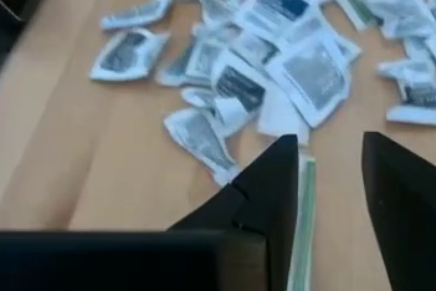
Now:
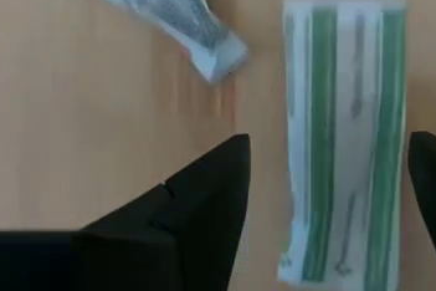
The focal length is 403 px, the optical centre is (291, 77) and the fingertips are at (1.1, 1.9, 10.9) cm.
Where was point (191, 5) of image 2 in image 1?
[219, 151]
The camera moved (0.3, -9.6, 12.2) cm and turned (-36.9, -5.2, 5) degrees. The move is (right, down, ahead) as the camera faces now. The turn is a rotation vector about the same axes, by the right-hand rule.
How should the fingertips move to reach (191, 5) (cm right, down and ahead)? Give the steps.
In image 1: (219, 151)
Lens distortion: small
Without the rotation = (219, 151) rotated by (36.9, 5.2, -5) degrees = (247, -118)
Shift in y = -118 − 5 = -123 px
Pixels from centre = -118 − 77 = -195 px
Depth = (focal length × move down − pixels from centre × move ahead) / shift = (403 × (-9.6) − (-195) × 12.2) / (-123) = (-3868.8 − (-2379)) / (-123) = -1489.8 / (-123) = 12.1 cm
Right of the camera = (x − centre x) × depth / focal length = (191 − 291) × 12.1 / 403 = -3.0 cm
Down from the camera = (y − centre y) × depth / focal length = (5 − 77) × 12.1 / 403 = -2.2 cm
Offset = (right, down, depth) − fingertips = (-3.0, -2.2, 12.1) − (1.1, 1.9, 10.9) = (-4.1, -4.1, 1.2) cm
If I closed now, would that point be between the fingertips? no
